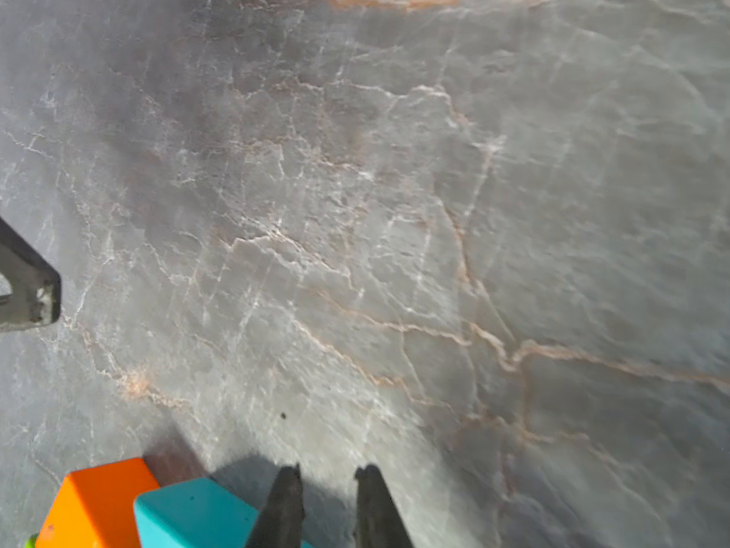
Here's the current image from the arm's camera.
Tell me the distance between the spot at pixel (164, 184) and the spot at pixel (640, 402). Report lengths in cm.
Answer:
About 19 centimeters.
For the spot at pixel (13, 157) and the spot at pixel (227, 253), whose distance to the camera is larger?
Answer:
The spot at pixel (13, 157).
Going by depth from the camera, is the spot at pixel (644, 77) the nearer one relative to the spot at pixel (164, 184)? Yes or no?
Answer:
Yes.
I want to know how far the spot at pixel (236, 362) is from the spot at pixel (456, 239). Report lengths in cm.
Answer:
About 9 centimeters.
